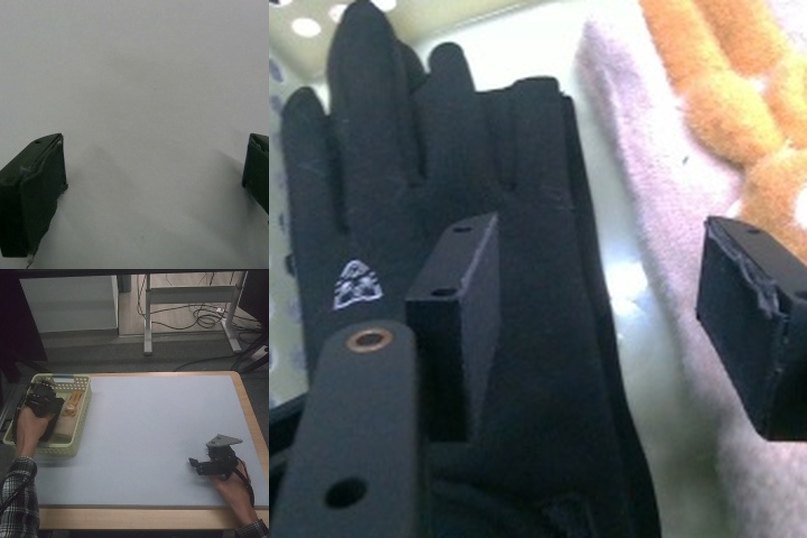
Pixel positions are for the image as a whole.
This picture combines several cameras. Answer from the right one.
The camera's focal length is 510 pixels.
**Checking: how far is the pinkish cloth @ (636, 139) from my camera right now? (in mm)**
Its depth is about 142 mm.

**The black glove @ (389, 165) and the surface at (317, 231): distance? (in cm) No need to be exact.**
Around 3 cm, point to point.

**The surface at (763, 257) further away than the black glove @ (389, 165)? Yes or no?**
no

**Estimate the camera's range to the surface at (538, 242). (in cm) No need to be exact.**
Looks like 14 cm.

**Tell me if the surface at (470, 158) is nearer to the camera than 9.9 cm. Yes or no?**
no

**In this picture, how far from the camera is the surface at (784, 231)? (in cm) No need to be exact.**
The camera is 10 cm from the surface at (784, 231).

